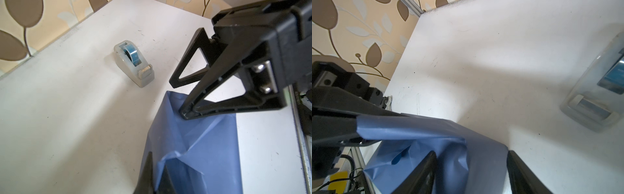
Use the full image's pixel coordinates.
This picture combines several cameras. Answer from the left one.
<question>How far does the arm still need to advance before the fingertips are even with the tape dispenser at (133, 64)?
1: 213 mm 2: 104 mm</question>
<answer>1</answer>
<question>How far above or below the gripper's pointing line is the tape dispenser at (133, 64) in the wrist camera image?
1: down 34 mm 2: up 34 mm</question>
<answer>2</answer>
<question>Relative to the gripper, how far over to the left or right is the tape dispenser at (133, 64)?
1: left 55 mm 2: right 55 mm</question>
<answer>1</answer>
